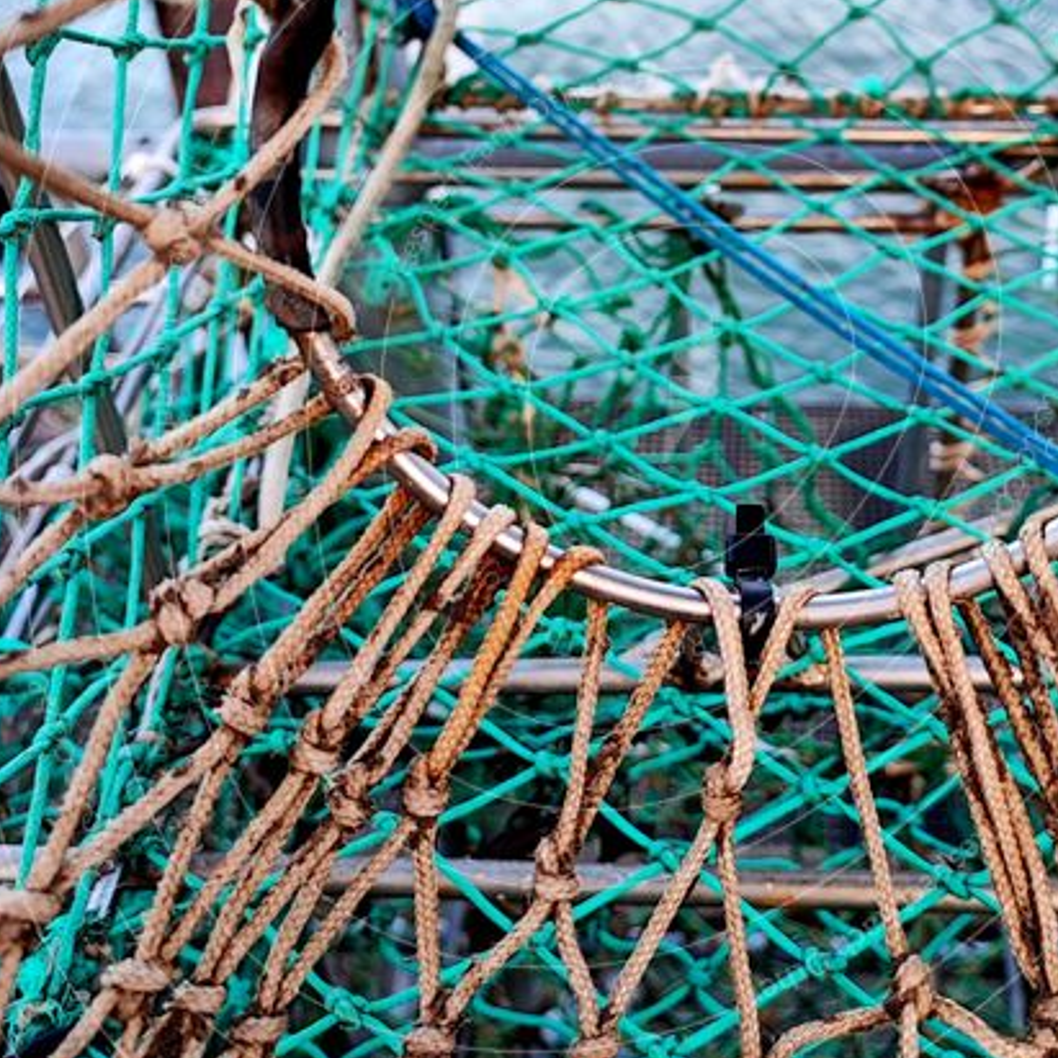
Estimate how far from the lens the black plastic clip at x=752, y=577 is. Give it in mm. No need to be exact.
about 607 millimetres
